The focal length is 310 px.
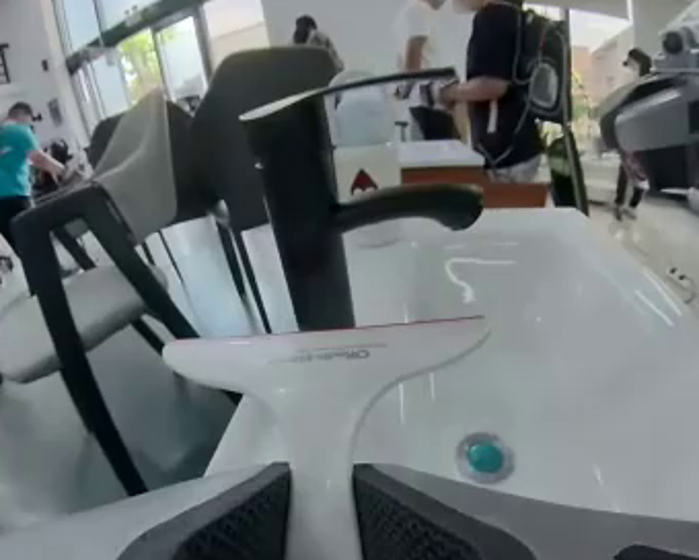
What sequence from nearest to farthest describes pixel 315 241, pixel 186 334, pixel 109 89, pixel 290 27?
pixel 315 241 < pixel 186 334 < pixel 290 27 < pixel 109 89

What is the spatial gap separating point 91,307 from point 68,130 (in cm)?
485.2

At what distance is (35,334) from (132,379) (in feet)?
2.089

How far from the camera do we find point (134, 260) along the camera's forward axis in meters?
0.397

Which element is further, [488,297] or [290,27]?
[290,27]

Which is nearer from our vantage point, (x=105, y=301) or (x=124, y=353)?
(x=105, y=301)

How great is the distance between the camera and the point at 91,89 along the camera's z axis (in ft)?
10.001

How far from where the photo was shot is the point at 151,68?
3.056 m

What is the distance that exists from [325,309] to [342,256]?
0.034 meters

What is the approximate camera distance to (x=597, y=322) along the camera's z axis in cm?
29.6

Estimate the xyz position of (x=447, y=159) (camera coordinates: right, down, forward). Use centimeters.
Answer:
(34.7, -42.7, 107.3)

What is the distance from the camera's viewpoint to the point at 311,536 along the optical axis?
0.086 metres

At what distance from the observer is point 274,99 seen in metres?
0.664

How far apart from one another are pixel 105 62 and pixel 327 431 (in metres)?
5.114

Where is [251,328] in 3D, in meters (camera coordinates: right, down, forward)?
(-0.379, 0.186, 1.161)

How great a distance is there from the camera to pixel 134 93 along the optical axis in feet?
10.450

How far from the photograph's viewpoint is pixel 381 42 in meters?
2.705
